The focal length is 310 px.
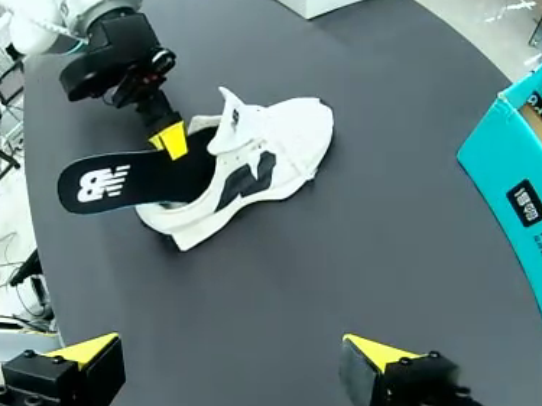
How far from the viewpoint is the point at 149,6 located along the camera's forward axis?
2.149 ft

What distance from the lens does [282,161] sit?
0.380m

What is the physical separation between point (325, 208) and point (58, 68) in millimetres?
779

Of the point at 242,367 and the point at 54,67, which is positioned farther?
the point at 54,67

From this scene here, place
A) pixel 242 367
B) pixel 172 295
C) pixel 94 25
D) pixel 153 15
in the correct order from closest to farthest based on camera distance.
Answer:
pixel 94 25 → pixel 242 367 → pixel 172 295 → pixel 153 15

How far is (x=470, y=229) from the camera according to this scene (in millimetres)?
372

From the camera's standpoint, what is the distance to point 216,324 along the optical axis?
1.190 feet

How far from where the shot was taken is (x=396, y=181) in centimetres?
40.8

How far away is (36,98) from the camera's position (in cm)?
59.1

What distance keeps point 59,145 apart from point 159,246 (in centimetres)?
34.7

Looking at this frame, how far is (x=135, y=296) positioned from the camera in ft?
1.262

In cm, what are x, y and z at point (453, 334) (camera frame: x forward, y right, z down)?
(32.5, 25.0, 16.5)

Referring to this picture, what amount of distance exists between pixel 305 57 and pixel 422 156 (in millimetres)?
267

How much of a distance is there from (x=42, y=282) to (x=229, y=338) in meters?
0.939

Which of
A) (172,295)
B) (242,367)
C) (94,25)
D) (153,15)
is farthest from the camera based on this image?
(153,15)

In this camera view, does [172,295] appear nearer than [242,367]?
No

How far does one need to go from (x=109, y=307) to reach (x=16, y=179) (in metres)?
1.808

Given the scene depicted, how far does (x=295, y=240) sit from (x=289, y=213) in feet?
0.126

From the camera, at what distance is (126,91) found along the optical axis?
0.304 metres

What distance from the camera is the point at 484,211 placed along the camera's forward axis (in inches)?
14.89

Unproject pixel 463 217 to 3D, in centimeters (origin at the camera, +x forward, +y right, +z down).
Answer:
(37.9, 28.2, 1.4)

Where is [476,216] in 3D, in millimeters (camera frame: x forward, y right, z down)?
(378, 308, 11)
